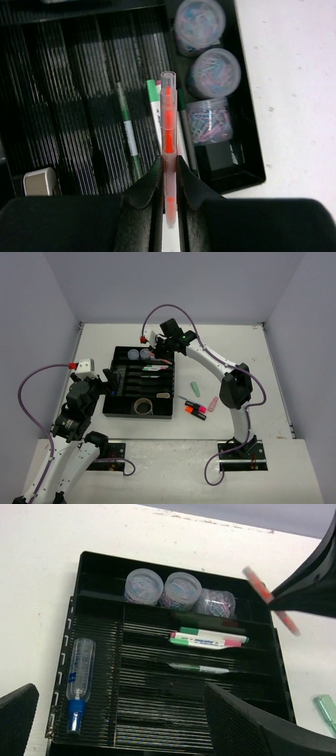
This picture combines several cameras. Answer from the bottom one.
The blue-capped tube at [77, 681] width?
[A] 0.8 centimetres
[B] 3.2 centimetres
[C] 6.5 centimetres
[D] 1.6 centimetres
B
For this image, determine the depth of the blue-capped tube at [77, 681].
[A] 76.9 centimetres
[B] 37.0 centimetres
B
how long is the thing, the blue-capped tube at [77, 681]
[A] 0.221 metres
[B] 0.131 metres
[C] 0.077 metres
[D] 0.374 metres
B
